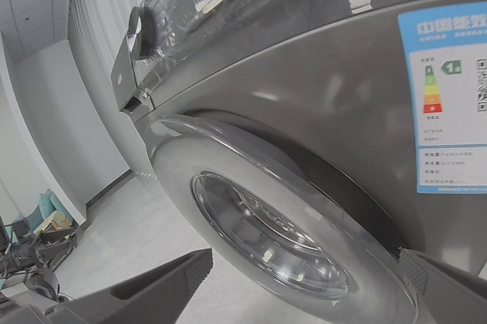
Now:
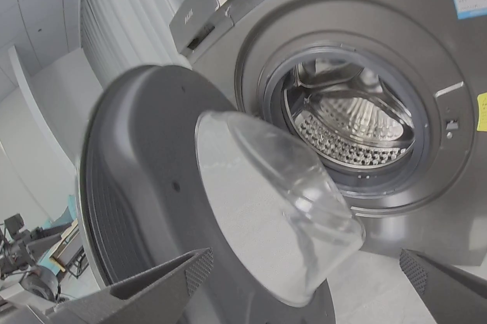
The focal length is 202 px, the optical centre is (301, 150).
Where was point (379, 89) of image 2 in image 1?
hidden
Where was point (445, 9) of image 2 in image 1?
[399, 176]
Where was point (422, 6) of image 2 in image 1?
[363, 164]
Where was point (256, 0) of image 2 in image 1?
[167, 92]
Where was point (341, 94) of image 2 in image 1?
hidden
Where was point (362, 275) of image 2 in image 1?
out of view
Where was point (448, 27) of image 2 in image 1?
[398, 197]
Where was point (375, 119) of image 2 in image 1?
hidden
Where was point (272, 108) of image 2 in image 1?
[208, 191]
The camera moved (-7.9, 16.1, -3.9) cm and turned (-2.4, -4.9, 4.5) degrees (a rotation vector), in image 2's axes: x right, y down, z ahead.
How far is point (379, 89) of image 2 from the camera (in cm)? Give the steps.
Match in image 1: hidden, so can't triangulate
Estimated depth ≈ 55.7 cm
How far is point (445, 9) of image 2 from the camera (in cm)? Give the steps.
Match in image 1: (399, 176)
Lens distortion: too large to triangulate
Estimated depth ≈ 16.3 cm
